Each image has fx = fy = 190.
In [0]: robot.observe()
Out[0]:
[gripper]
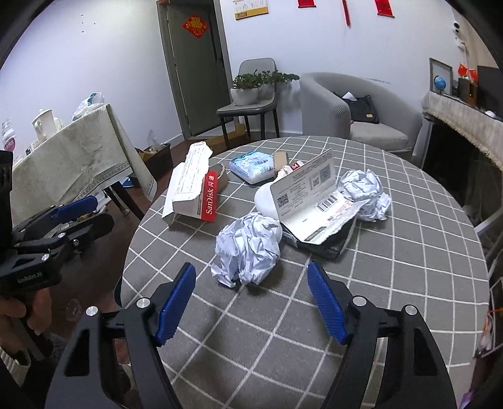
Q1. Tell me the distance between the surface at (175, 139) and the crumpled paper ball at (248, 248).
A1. about 2456 millimetres

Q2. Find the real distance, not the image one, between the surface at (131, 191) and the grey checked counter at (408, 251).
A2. about 1793 millimetres

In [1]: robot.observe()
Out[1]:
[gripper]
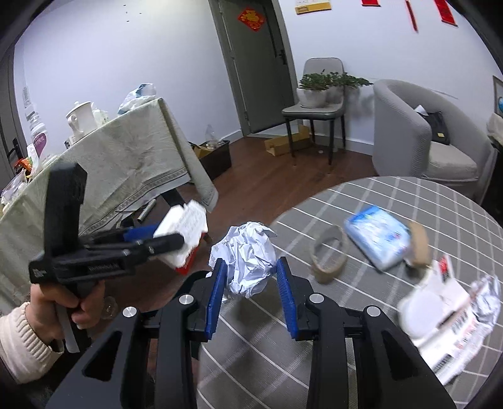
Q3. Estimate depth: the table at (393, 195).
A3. about 231 millimetres

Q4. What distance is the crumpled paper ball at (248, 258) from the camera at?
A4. about 124 millimetres

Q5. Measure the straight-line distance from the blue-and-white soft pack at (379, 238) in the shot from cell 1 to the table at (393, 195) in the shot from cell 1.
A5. about 119 millimetres

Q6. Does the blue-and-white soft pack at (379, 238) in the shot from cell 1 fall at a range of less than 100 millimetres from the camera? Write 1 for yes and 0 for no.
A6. 0

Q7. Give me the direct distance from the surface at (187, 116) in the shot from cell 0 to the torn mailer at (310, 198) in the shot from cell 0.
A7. about 2518 millimetres

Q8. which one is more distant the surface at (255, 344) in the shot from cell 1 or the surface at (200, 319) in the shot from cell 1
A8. the surface at (255, 344) in the shot from cell 1

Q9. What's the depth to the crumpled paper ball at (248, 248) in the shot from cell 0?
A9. about 136 millimetres

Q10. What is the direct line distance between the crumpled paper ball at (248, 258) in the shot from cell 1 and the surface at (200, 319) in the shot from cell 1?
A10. about 62 millimetres

